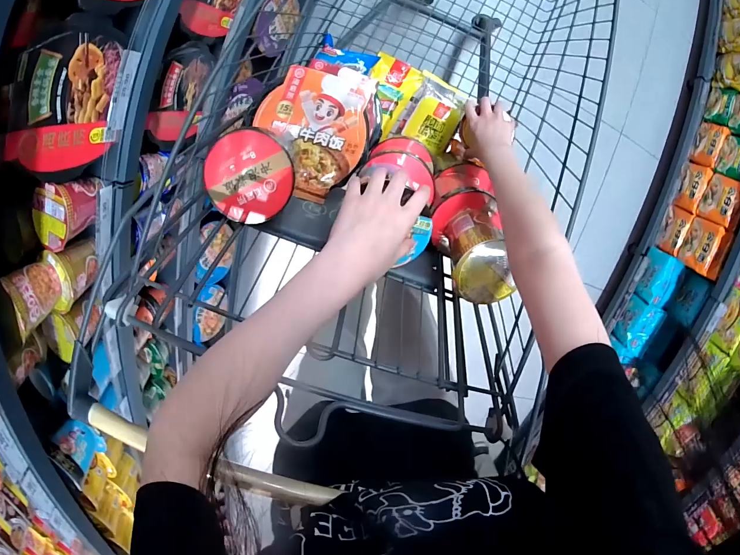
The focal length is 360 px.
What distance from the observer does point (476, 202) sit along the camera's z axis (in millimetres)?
490

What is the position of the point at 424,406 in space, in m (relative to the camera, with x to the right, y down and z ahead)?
(0.079, 0.195, 0.517)

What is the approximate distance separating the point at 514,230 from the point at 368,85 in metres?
0.335

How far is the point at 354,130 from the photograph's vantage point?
45.7cm

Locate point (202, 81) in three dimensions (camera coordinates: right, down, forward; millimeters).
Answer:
(-338, -374, 574)

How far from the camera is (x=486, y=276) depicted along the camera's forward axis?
41.9cm

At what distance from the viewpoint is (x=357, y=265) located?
298 mm

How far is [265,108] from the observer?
438 millimetres

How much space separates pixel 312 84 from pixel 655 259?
123.4 cm

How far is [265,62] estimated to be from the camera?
876mm

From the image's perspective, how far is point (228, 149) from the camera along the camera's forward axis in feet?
1.215

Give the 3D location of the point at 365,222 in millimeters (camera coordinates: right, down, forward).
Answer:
(-5, -48, 318)

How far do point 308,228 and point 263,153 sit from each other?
0.130 metres

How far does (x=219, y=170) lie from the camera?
1.265ft

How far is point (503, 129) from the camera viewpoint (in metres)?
0.486
